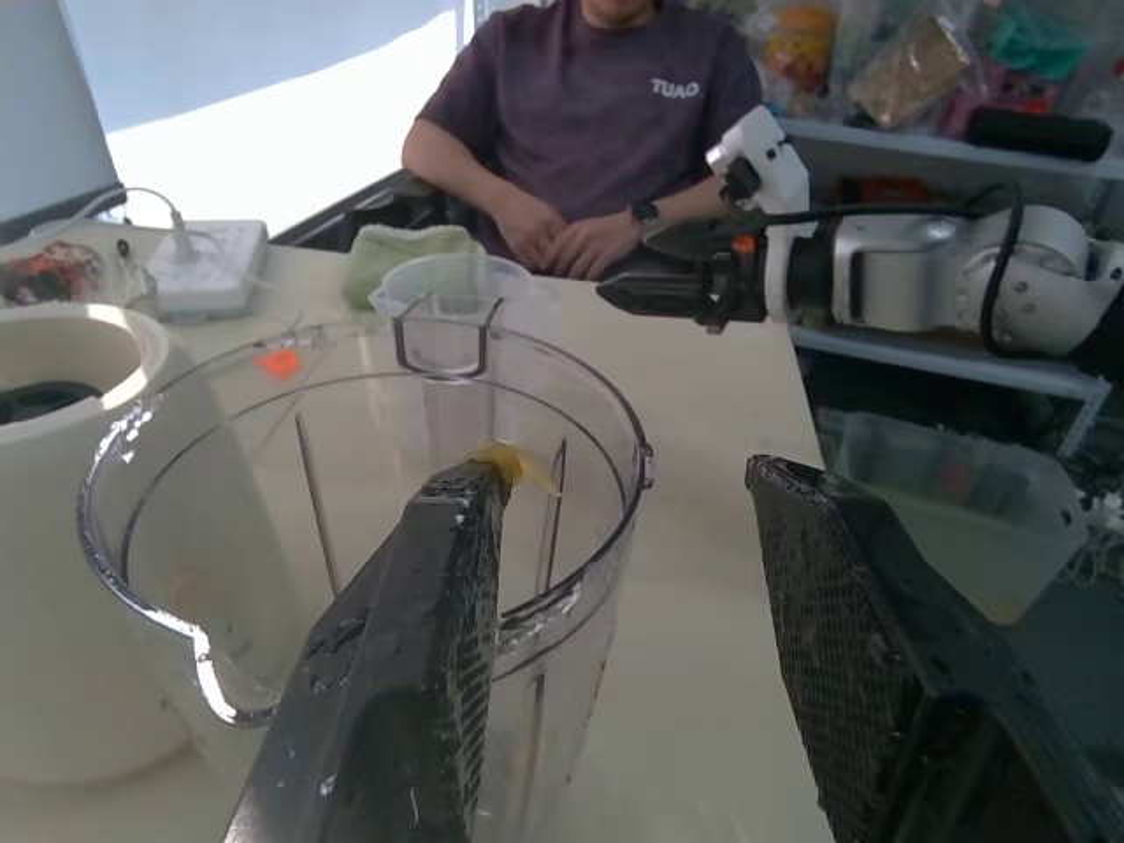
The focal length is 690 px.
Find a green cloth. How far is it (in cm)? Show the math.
Pixel: (383, 246)
Edge pixels: (344, 278), (452, 226)
Size in the image = √((452 − 344)² + (278 − 226)²) = 120 px
True size ≈ 12.3 cm
Depth = focal length × true size ÷ size in the image = 690 × 12.3 ÷ 120 = 70.7 cm
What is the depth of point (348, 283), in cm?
65.2
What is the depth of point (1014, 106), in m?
1.203
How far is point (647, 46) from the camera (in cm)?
100.1
